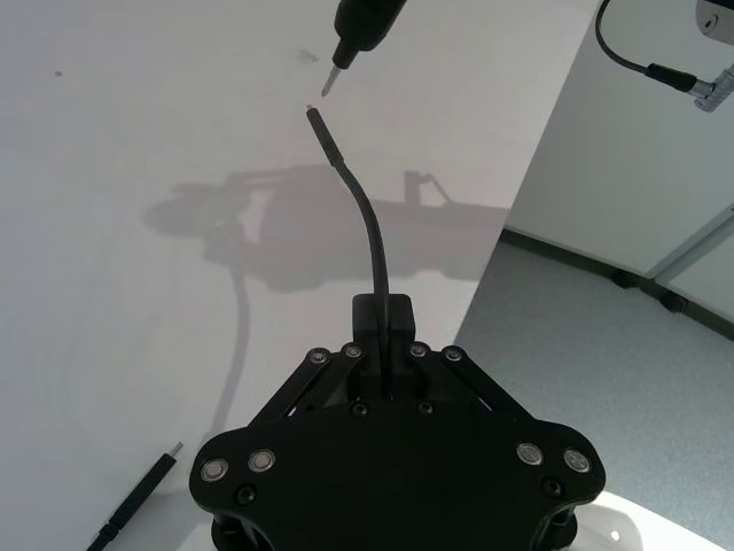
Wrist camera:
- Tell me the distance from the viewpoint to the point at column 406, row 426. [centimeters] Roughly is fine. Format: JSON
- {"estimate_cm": 11}
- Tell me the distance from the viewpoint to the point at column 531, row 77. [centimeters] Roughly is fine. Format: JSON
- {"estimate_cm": 39}
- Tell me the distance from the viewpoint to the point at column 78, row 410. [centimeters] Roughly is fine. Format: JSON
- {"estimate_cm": 24}
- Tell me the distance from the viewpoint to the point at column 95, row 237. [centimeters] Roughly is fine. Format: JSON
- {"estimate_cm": 28}
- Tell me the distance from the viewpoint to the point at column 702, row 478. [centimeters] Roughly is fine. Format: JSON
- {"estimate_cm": 99}
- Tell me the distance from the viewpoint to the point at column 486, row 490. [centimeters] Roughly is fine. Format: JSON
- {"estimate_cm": 9}
